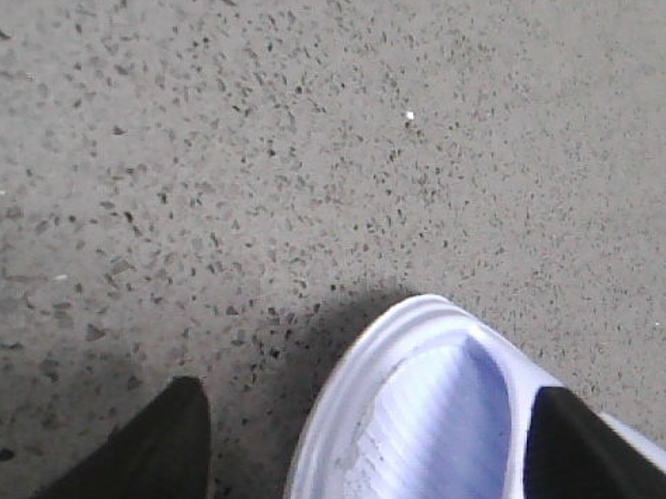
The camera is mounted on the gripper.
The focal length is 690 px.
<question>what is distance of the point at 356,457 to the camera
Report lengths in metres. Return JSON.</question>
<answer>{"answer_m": 0.147}</answer>
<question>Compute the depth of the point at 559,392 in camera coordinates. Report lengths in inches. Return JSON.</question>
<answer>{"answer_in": 4.3}</answer>
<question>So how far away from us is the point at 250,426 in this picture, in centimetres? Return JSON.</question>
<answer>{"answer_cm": 17.0}</answer>
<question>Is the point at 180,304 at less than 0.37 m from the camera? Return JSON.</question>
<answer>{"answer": true}</answer>
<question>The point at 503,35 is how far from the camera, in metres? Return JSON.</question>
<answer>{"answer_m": 0.267}</answer>
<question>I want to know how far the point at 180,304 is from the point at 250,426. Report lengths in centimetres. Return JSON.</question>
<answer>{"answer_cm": 3.5}</answer>
